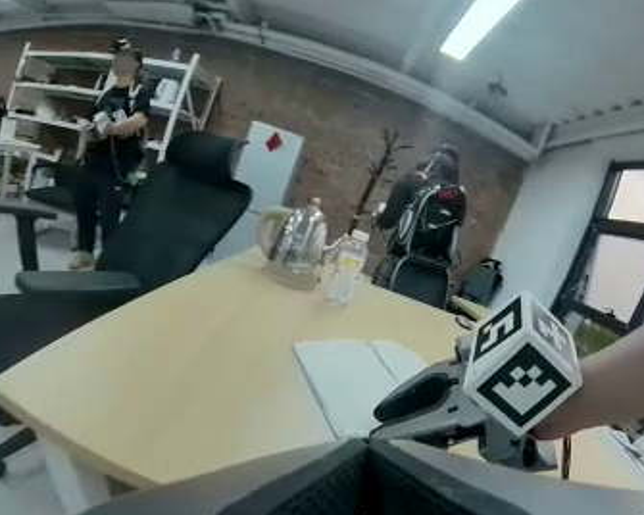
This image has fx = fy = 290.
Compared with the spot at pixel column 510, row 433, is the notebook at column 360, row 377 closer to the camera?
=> No.
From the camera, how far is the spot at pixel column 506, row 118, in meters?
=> Around 2.974 meters.
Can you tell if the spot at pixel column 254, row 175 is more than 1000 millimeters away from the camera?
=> Yes.
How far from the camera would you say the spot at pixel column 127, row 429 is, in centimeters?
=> Around 20.9 centimeters.
